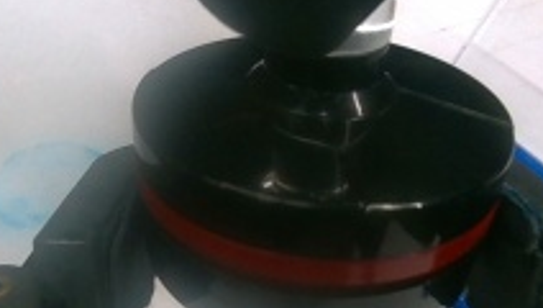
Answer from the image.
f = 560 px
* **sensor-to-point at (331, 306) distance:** 2.8 inches
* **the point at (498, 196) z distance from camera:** 3.1 inches
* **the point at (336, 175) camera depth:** 2.7 inches
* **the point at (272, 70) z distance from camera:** 3.0 inches
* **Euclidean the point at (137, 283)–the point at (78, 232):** 0.7 inches
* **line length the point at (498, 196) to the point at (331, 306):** 1.1 inches
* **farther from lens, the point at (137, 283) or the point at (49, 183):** The point at (49, 183)
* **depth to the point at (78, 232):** 2.7 inches
